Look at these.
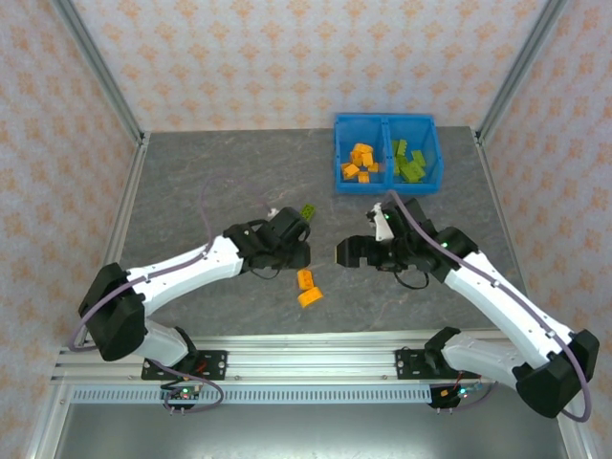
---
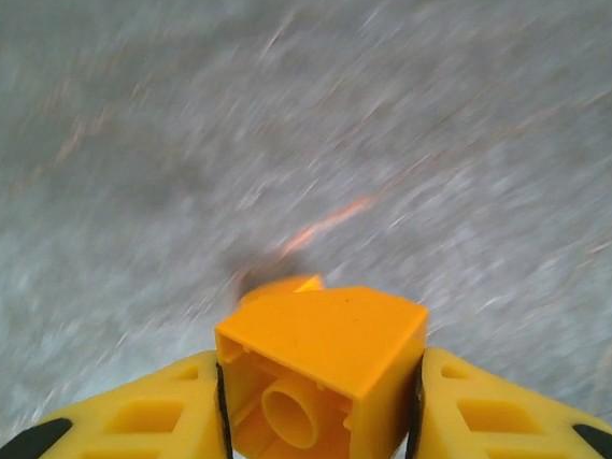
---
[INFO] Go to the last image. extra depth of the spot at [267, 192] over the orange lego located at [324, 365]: 5.1 inches.
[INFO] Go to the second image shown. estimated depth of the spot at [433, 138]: 8.9 inches.
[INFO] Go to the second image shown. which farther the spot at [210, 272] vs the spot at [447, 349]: The spot at [447, 349].
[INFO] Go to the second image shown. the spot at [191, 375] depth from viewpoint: 3.2 inches.
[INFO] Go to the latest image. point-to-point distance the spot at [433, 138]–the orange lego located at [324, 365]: 7.2 inches.
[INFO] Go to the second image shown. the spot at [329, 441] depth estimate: 3.0 inches.
